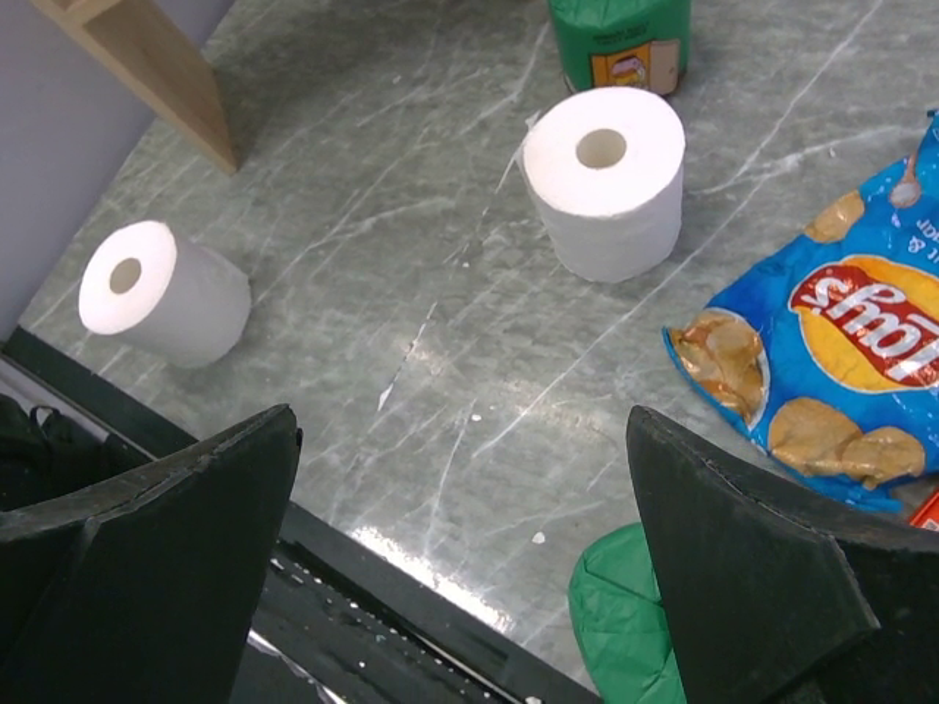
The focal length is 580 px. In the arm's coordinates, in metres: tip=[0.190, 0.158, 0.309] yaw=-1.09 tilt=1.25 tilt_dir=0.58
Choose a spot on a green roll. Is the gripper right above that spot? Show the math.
Green roll: at (614, 43)
Where the gripper would land: (604, 514)
Offset right in the image ≈ 0.044 m
Offset up in the image ≈ 0.349 m
Image right, in the arm's axes = (cos(yaw), sin(yaw)) = (cos(-1.09), sin(-1.09)) = (0.462, -0.887)
Image up, in the arm's axes = (-sin(yaw), cos(yaw)) = (0.887, 0.462)
Move = offset right · image right + offset up · image up = 0.044 · (0.462, -0.887) + 0.349 · (0.887, 0.462) = (0.330, 0.122) m
Target = tip + move = (0.190, 0.158) + (0.330, 0.122) = (0.520, 0.280) m
Length of the move = √(0.330² + 0.122²) = 0.352 m
Lined up (within 0.02 m)? 0.352 ≥ 0.02, so no
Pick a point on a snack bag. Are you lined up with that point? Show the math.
Snack bag: at (813, 352)
Where the gripper would land: (604, 514)
Offset right in the image ≈ 0.151 m
Offset up in the image ≈ 0.099 m
Image right, in the arm's axes = (cos(yaw), sin(yaw)) = (cos(-1.09), sin(-1.09)) = (0.462, -0.887)
Image up, in the arm's axes = (-sin(yaw), cos(yaw)) = (0.887, 0.462)
Move = offset right · image right + offset up · image up = 0.151 · (0.462, -0.887) + 0.099 · (0.887, 0.462) = (0.158, -0.088) m
Target = tip + move = (0.190, 0.158) + (0.158, -0.088) = (0.348, 0.070) m
Length of the move = √(0.158² + (-0.088)²) = 0.181 m
Lined up (within 0.02 m)? 0.181 ≥ 0.02, so no
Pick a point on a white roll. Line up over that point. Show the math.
White roll: at (157, 292)
Where the gripper would land: (604, 514)
Offset right in the image ≈ -0.349 m
Offset up in the image ≈ 0.182 m
Image right, in the arm's axes = (cos(yaw), sin(yaw)) = (cos(-1.09), sin(-1.09)) = (0.462, -0.887)
Image up, in the arm's axes = (-sin(yaw), cos(yaw)) = (0.887, 0.462)
Move = offset right · image right + offset up · image up = -0.349 · (0.462, -0.887) + 0.182 · (0.887, 0.462) = (0.000, 0.394) m
Target = tip + move = (0.190, 0.158) + (0.000, 0.394) = (0.190, 0.552) m
Length of the move = √(0.000² + 0.394²) = 0.394 m
Already lined up (within 0.02 m)? 0.394 ≥ 0.02, so no
